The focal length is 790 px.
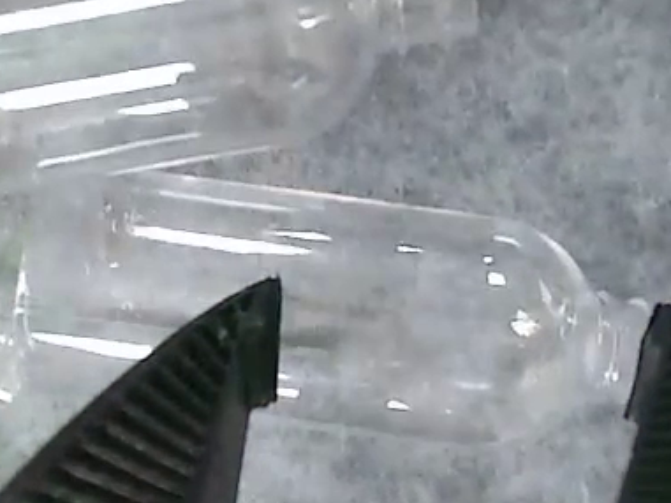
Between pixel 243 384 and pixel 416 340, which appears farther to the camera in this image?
pixel 416 340

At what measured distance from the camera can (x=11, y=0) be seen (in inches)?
5.51

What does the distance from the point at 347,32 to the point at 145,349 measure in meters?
0.08

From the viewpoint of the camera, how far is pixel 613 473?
0.18 metres

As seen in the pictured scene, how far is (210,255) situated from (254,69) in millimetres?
41

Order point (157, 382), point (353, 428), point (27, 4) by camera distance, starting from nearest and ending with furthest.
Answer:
point (157, 382), point (27, 4), point (353, 428)

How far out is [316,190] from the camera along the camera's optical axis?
0.15m

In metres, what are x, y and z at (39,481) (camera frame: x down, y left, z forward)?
(0.025, 0.032, 0.091)

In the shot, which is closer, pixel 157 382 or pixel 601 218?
pixel 157 382

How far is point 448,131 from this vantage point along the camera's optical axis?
0.15 m

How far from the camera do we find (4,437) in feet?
0.62

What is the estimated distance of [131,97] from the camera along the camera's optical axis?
147mm

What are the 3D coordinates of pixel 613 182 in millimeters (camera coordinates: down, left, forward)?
(-13, -53, 149)

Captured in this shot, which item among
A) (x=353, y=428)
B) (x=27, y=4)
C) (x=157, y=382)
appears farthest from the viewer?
(x=353, y=428)

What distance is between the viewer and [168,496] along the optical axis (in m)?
0.09

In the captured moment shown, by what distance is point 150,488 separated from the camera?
0.300 feet

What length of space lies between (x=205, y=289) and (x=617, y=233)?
0.08 metres

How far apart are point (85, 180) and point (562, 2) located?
0.10m

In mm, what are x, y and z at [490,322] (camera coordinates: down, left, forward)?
(15, -32, 166)

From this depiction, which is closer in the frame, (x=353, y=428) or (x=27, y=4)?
(x=27, y=4)

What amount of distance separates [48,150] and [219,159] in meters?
0.03

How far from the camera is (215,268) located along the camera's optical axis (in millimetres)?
164
